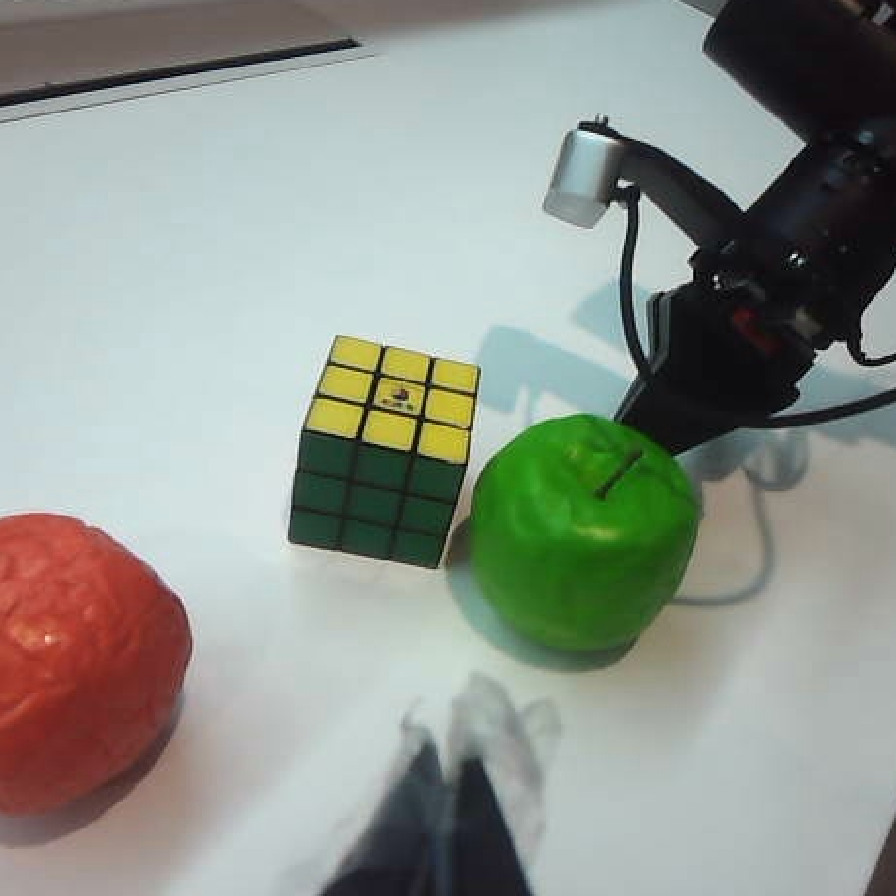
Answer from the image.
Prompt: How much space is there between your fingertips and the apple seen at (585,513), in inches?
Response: Approximately 7.6 in

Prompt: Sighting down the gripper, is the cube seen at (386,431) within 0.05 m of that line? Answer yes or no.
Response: No

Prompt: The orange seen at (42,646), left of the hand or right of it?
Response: Left

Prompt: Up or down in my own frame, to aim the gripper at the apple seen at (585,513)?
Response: Down

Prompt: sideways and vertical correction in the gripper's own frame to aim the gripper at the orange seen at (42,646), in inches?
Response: 4.2 in left, 2.6 in down

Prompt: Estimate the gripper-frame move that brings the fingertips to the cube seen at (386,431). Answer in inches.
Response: 1.7 in left, 2.7 in down, 7.9 in forward

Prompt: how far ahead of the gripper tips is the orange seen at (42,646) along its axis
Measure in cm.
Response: Approximately 9.2 cm

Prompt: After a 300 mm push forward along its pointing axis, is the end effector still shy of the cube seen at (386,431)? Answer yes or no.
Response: No

